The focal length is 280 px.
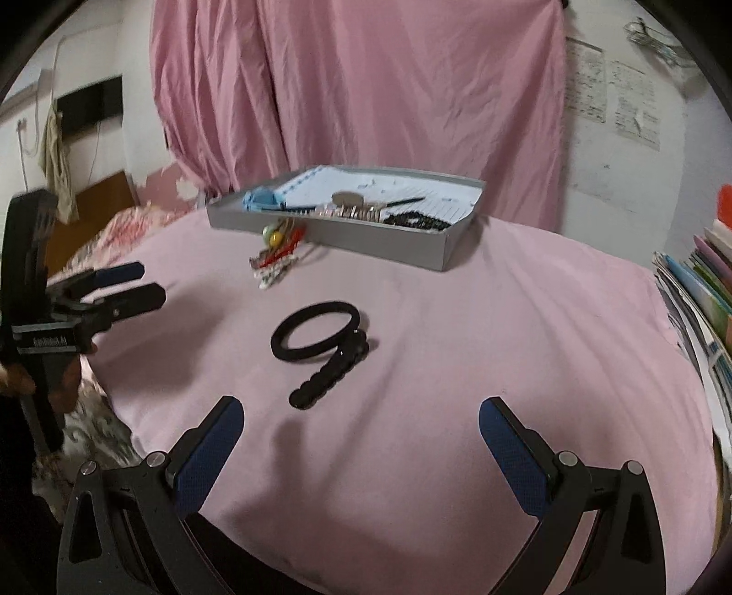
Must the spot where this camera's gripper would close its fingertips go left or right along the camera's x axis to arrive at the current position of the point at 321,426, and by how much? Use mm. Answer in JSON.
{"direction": "left", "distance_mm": 20}

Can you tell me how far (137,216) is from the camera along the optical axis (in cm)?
142.3

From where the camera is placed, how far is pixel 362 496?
0.330ft

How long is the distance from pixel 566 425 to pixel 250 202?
0.387m

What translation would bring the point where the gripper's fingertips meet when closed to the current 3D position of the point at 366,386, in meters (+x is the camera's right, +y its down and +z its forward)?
(0.001, -0.001, 0.015)

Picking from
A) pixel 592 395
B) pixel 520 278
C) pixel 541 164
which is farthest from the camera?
pixel 541 164

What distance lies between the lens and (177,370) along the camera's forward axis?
6.20 inches

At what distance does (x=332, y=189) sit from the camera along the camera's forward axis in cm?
42.6

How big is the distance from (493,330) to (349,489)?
12.9 centimetres

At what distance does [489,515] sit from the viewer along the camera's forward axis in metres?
0.087

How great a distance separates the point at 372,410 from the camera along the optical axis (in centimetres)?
13.4

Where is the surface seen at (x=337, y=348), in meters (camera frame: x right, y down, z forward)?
(-0.014, 0.017, 0.163)

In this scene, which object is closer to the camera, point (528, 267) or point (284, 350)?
point (284, 350)

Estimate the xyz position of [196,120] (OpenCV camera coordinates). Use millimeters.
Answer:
(-771, -929, 902)

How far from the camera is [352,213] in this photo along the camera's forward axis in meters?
0.259

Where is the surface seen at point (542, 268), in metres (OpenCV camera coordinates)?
(0.171, -0.047, 0.224)

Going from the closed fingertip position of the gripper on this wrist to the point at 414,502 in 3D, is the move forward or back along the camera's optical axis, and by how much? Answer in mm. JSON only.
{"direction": "back", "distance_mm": 33}

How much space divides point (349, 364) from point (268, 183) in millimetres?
419

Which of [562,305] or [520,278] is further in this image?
[520,278]

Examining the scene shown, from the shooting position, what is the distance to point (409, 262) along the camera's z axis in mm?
235

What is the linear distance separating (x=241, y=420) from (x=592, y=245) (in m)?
1.047

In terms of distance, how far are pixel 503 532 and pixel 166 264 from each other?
397 mm

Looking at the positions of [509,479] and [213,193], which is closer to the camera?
[509,479]

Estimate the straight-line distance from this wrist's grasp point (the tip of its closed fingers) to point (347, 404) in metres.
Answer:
0.013

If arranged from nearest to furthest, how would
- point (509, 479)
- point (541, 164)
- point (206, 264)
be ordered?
point (509, 479), point (206, 264), point (541, 164)

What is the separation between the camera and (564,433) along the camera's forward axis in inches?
4.26

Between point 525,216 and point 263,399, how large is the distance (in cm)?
86.0
